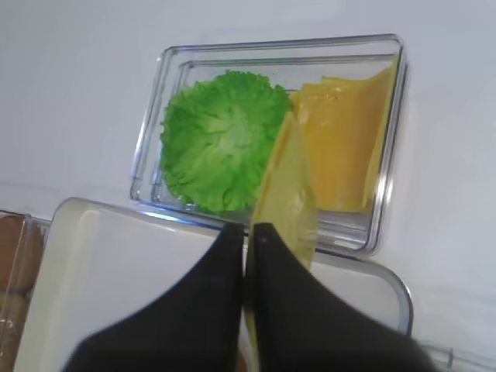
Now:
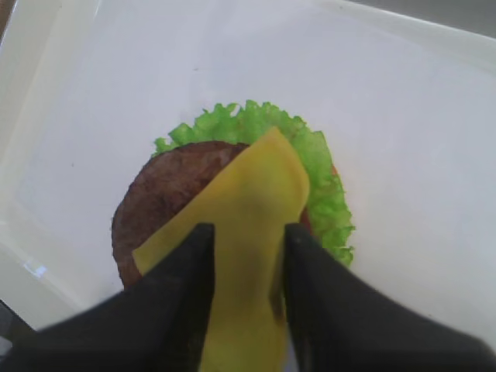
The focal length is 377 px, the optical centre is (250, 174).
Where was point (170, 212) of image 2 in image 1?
out of view
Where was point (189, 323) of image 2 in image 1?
on the gripper
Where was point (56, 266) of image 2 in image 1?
out of view
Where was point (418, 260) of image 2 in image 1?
out of view
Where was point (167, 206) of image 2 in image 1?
out of view
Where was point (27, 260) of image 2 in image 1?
out of view
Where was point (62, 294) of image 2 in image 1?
out of view
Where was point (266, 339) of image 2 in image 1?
out of view
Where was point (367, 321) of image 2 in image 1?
on the gripper
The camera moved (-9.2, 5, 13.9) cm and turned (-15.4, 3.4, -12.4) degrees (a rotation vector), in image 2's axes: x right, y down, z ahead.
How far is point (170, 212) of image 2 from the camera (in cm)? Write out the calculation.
Match in image 1: out of view, so can't triangulate
Depth ≈ 17.6 cm
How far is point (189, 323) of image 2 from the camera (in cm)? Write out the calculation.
Match in image 1: it moves with the camera, so can't triangulate
Depth ≈ 8.2 cm
